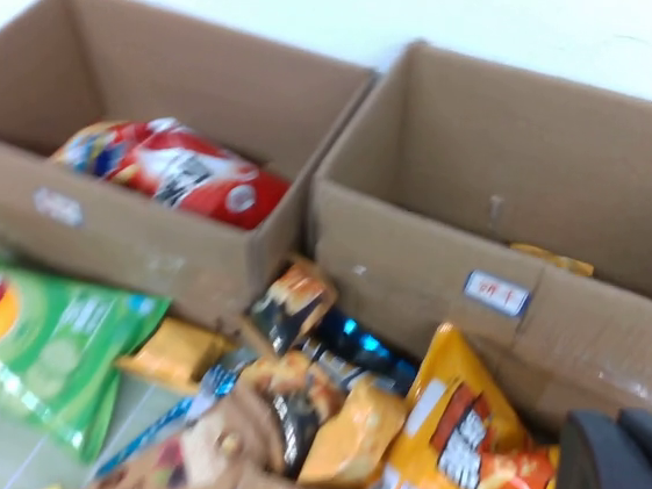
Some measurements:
Prompt: What's the camera's distance to point <362, 110>?
Response: 50.0 cm

Prompt: What's the camera's distance to point <479, 349>?
Response: 48.5 cm

Prompt: What's the camera's distance to point <239, 297>?
Response: 51.5 cm

Prompt: What's the camera's distance to point <502, 30>?
Response: 52.2 cm

Prompt: What's the camera's distance to point <452, 339>?
Response: 48.0 cm

Prompt: What's the camera's distance to point <348, 65>?
Response: 59.0 cm

Prompt: distance camera point <506, 119>
Response: 54.4 cm

